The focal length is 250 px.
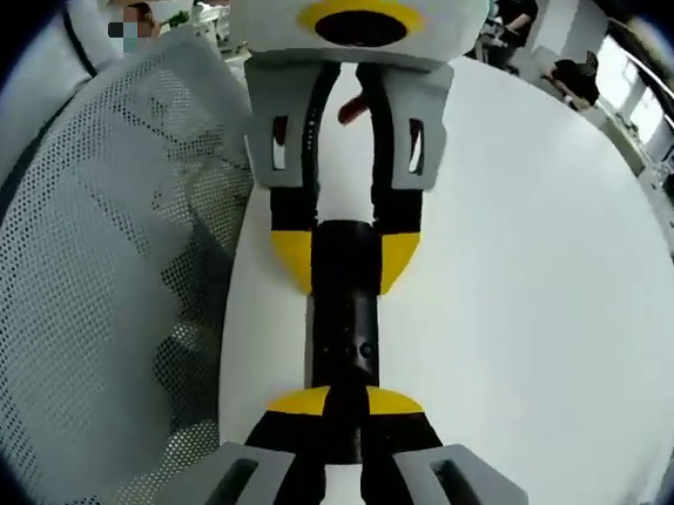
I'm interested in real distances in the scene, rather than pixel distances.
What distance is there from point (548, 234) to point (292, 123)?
25.8 centimetres

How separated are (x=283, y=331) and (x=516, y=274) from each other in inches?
7.39

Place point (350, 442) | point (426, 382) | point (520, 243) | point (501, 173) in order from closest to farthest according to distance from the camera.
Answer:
point (350, 442) < point (426, 382) < point (520, 243) < point (501, 173)

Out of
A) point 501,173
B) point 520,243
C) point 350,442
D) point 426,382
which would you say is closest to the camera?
point 350,442

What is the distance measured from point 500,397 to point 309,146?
20.2cm

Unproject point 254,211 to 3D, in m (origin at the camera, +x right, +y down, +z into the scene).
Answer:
(-0.066, -0.033, 0.188)

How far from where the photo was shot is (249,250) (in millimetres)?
173

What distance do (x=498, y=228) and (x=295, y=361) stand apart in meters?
0.198

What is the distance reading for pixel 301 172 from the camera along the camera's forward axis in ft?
0.384

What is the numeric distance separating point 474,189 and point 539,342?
0.498 ft

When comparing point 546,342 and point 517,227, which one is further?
point 517,227

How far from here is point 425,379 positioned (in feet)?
0.441

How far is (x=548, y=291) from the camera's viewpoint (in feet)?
0.524

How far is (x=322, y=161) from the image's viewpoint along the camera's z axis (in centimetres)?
21.4

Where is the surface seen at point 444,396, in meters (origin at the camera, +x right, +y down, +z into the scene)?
(0.069, 0.092, 0.129)

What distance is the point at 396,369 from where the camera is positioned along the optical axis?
5.44 inches

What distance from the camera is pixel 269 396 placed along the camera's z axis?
5.08 inches

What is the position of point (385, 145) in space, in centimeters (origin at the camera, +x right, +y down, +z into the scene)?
(2.3, -5.3, 11.1)

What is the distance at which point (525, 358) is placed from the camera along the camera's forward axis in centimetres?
13.6

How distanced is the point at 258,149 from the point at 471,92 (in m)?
0.417

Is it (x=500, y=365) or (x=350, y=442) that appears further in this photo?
(x=500, y=365)

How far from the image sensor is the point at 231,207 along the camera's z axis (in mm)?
221

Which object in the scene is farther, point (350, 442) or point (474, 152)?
point (474, 152)
